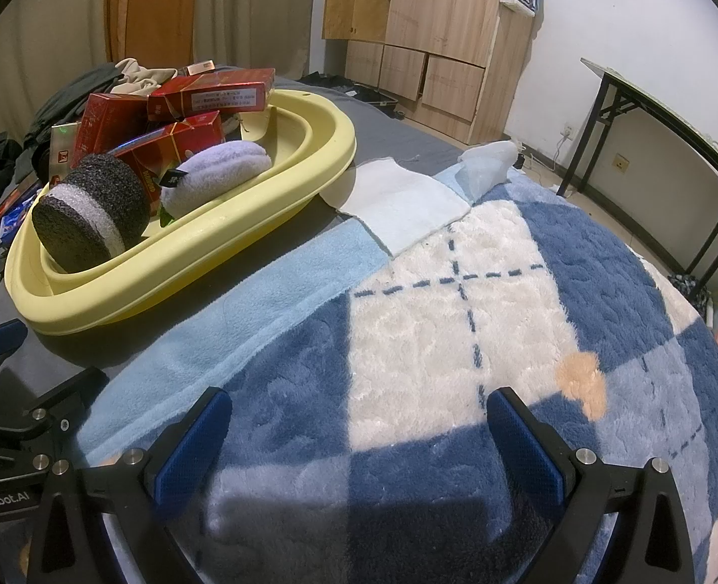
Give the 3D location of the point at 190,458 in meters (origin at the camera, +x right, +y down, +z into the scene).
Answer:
(-0.046, 0.045, 0.067)

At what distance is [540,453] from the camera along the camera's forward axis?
0.062m

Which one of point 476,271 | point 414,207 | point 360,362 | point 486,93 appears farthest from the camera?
point 486,93

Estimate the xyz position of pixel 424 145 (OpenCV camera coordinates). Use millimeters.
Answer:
(54, -122, 234)

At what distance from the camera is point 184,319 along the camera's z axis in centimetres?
13.4

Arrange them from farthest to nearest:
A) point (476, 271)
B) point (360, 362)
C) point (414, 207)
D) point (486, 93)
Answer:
point (486, 93) > point (414, 207) > point (476, 271) > point (360, 362)

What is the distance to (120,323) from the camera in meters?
0.129

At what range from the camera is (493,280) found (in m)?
0.132

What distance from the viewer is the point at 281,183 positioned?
0.461 feet

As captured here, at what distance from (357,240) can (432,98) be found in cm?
165.0

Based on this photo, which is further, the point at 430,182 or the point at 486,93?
the point at 486,93

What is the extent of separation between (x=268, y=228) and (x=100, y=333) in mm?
110

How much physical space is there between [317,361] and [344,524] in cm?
6.1

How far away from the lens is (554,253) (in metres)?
0.145

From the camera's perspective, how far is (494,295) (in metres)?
0.126

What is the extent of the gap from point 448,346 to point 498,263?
0.183 ft

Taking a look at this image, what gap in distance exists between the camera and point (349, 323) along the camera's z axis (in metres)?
0.120

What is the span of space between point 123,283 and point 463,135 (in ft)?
5.442

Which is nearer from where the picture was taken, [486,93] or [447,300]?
[447,300]

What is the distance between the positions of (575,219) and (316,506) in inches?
8.59

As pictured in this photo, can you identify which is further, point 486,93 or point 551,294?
point 486,93

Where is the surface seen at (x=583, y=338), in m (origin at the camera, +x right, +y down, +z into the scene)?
(0.100, 0.020, 0.111)

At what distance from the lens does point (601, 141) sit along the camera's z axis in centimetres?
108.7
